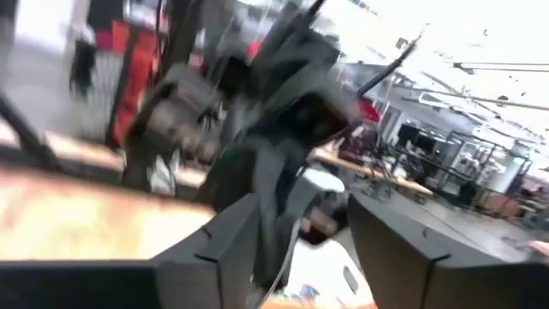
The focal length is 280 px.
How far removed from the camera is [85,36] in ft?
9.843

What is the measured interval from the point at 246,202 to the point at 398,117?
5296 mm

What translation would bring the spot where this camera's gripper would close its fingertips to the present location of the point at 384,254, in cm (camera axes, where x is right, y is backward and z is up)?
(1.9, 3.4, -0.9)

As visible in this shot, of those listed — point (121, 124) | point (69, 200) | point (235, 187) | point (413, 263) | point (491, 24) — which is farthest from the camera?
point (491, 24)

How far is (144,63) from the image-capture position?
220.6 centimetres

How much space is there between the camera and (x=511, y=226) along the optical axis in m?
4.576

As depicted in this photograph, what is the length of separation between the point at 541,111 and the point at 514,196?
1409mm

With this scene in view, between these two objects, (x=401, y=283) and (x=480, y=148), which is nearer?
(x=401, y=283)

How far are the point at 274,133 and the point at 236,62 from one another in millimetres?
106

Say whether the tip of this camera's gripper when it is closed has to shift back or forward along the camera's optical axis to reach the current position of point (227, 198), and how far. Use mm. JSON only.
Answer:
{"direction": "forward", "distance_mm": 70}

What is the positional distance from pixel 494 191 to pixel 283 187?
5704mm

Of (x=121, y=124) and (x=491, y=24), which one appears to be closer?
(x=121, y=124)

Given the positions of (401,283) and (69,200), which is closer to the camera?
(401,283)

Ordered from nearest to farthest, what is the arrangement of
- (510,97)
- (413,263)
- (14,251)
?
(413,263)
(14,251)
(510,97)

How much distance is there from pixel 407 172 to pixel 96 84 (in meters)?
3.057

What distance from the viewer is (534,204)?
4.474 metres

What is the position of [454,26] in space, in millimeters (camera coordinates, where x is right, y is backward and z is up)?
(2514, -3856, 1819)

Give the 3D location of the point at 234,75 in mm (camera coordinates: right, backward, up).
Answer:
(-41, -273, 79)

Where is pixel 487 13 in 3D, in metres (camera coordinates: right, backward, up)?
(2.782, -3.592, 1.863)

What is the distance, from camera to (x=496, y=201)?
15.062 ft

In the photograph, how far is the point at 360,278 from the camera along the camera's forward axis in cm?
42.5

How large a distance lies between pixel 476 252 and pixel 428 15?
4.811m

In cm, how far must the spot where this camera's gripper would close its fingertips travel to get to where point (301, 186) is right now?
8.1

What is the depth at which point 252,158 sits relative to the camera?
17.0 cm

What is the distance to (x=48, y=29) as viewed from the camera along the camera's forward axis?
3359 mm

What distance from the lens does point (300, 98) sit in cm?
19.2

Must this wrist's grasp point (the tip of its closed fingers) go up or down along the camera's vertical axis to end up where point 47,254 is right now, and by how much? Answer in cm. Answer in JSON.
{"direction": "down", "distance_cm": 10.9}
